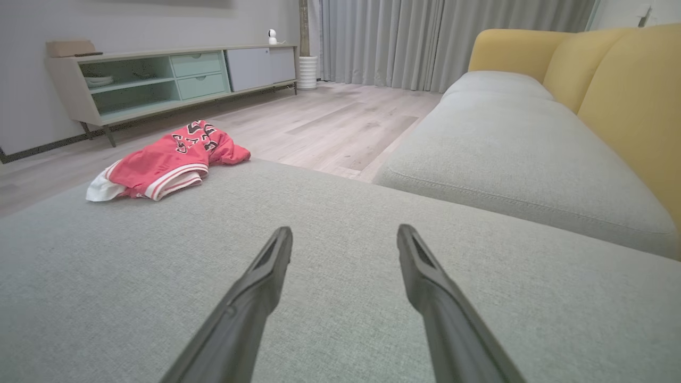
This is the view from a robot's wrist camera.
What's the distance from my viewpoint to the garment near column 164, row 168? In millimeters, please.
385

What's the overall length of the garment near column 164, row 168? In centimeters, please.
23.9

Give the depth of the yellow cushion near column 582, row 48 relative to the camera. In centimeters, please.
130.7

